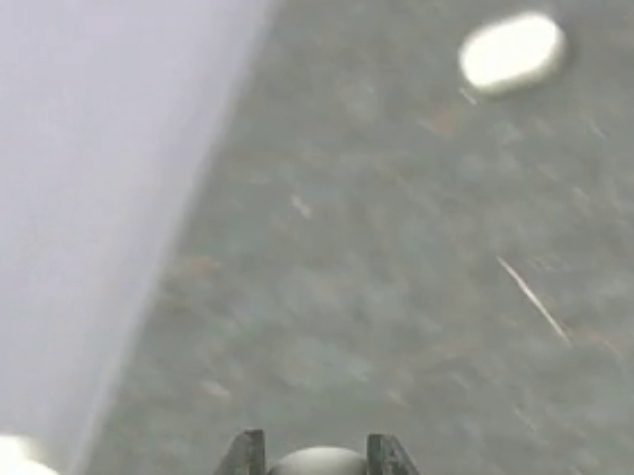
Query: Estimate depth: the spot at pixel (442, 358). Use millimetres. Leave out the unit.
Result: 509
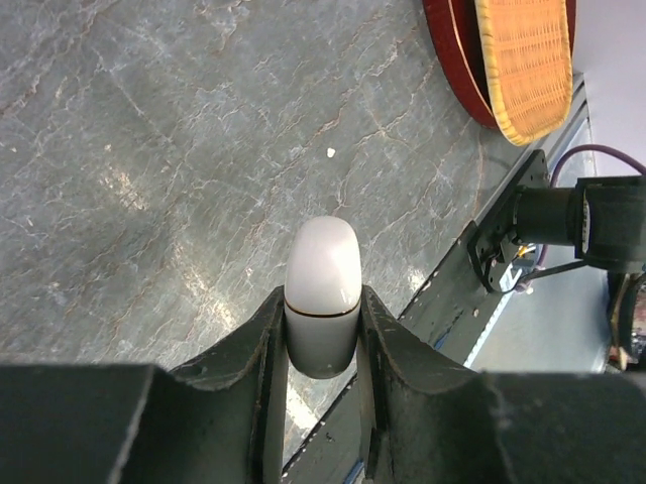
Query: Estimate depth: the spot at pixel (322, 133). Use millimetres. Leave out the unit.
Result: 260
